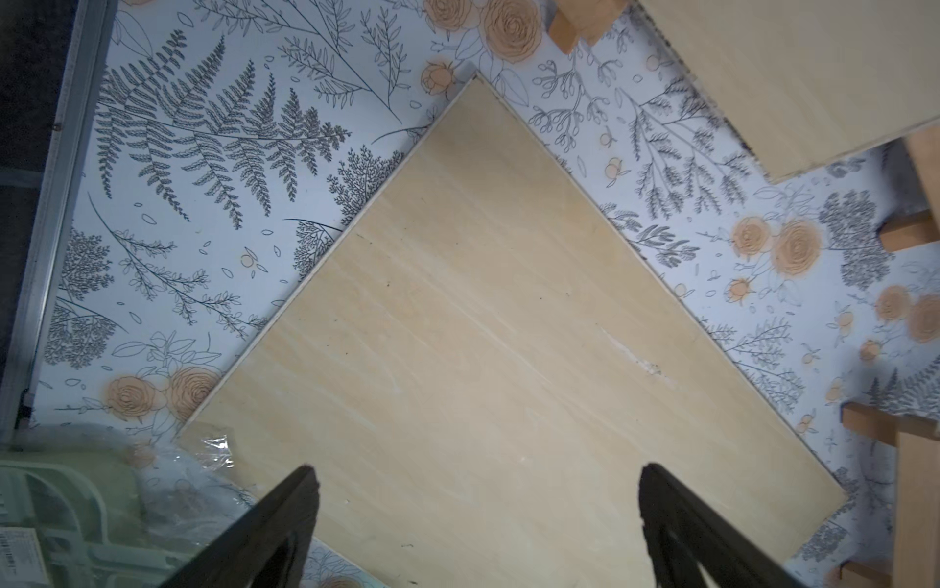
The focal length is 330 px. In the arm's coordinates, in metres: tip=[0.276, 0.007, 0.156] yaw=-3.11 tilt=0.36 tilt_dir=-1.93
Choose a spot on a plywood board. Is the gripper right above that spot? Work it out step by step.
Plywood board: at (481, 364)
Where the gripper would land: (446, 337)
Offset right in the picture ~ 0.026 m
Offset up in the picture ~ -0.020 m
Picture right, in the arm's axes = (cos(yaw), sin(yaw)) = (cos(-3.11), sin(-3.11)) = (-1.000, -0.032)
Picture up, in the arm's axes = (-sin(yaw), cos(yaw)) = (0.032, -1.000)
Move = offset right * picture right + offset up * picture up = 0.026 * (-1.000, -0.032) + (-0.020) * (0.032, -1.000) = (-0.027, 0.019) m
Goal = tip + move = (0.276, 0.007) + (-0.027, 0.019) = (0.249, 0.026) m
Length of the move = sqrt((-0.027)**2 + 0.019**2) = 0.033 m
Lined up (within 0.02 m)? 0.033 >= 0.02, so no
